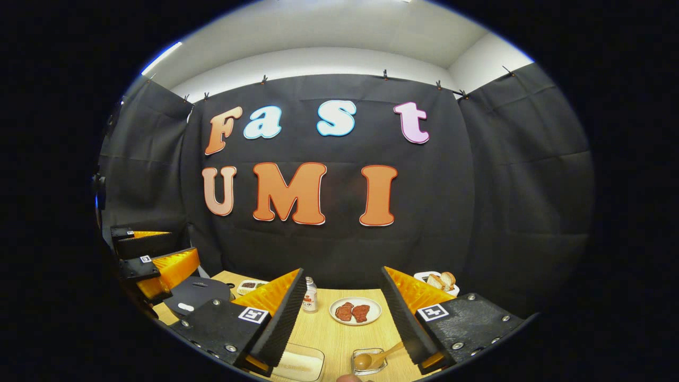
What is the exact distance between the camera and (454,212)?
75.9 centimetres

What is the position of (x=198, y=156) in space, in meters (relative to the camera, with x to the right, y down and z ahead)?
(-0.854, -0.260, 0.729)

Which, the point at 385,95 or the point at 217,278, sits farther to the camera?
the point at 385,95

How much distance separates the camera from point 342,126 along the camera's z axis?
79.7 centimetres

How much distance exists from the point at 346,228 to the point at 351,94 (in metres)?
0.824

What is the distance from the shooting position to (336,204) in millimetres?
778

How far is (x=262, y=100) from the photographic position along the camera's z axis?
0.791m

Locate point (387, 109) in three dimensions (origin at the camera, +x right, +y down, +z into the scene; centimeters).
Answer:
(26.5, -53.5, 81.1)

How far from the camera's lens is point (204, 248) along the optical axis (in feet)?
2.266

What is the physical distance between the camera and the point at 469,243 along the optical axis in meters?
0.738

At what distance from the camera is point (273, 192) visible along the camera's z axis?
778 millimetres

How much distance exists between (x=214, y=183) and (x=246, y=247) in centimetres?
44.1

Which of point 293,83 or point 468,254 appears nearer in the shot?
point 468,254

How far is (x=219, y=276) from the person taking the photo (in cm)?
66.0

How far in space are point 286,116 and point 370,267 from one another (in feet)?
3.229

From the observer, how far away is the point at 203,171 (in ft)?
2.445

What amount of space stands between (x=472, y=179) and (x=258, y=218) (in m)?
1.219

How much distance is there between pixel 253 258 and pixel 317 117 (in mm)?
926

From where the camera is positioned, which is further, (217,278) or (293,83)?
(293,83)

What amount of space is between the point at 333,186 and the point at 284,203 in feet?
0.828

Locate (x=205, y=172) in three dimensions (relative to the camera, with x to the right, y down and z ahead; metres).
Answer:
(-0.780, -0.141, 0.746)
